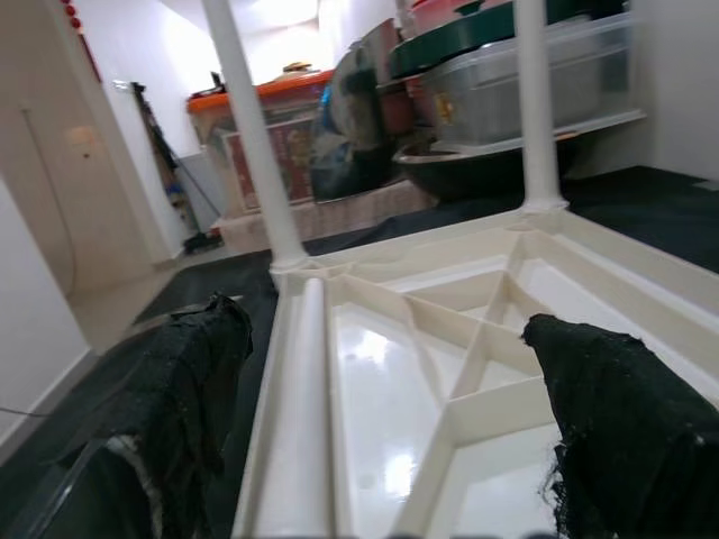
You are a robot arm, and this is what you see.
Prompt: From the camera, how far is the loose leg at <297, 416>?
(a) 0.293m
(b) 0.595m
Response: (a) 0.293m

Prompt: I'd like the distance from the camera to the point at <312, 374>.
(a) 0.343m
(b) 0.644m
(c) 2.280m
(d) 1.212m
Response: (a) 0.343m

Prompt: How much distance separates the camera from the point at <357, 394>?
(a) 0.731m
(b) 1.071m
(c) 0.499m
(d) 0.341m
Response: (d) 0.341m

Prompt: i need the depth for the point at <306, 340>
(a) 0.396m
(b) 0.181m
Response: (a) 0.396m

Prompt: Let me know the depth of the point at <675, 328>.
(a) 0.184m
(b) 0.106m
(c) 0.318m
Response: (c) 0.318m

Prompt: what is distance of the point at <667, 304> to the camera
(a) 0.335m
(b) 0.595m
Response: (a) 0.335m

